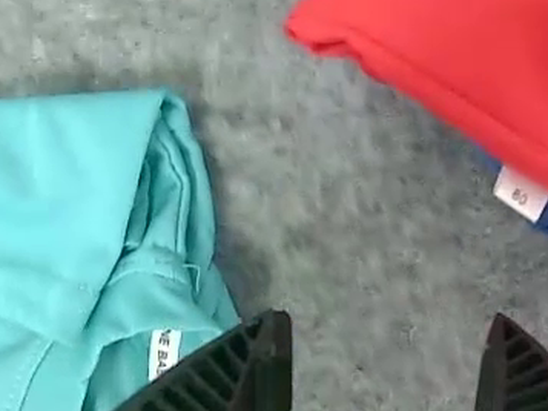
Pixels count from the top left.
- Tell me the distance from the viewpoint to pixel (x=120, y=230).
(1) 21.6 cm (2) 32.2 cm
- (1) 21.6 cm
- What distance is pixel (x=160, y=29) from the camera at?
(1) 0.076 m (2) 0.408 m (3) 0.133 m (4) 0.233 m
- (4) 0.233 m
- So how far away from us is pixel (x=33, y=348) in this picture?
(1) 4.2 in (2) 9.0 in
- (2) 9.0 in
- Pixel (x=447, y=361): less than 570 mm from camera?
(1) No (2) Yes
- (2) Yes
